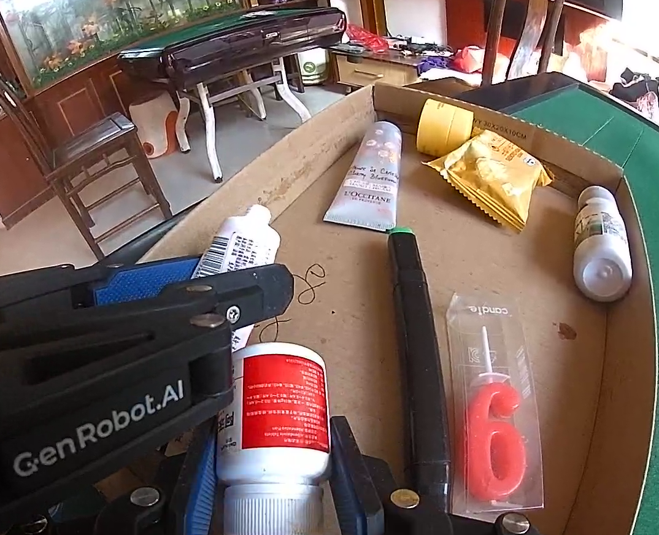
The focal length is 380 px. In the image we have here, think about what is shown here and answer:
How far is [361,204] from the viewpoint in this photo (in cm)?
20.3

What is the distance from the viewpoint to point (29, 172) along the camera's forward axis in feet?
6.111

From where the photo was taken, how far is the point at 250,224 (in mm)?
142

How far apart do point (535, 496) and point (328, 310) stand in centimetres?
11.2

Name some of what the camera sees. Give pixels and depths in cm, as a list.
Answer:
- red label [281, 415]: 9.3 cm

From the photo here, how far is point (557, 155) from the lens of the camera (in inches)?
8.78

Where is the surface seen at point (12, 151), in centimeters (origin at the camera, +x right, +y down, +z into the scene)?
(-195.4, -86.5, 171.1)

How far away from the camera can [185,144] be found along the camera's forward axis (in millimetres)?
2068

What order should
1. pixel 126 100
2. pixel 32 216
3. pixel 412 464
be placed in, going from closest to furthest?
pixel 412 464 < pixel 32 216 < pixel 126 100

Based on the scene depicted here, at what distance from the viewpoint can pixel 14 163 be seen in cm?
175.8

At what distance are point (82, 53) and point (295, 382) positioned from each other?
112.68 inches

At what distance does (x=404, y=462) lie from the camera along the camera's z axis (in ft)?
0.379

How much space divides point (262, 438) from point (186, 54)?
1465 mm

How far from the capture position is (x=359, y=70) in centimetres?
232.9

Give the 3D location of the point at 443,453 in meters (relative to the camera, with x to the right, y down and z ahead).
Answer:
(0.038, 0.057, 0.106)

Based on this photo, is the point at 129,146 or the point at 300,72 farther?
the point at 300,72

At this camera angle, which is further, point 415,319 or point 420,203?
point 420,203

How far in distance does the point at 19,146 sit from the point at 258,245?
2625 mm
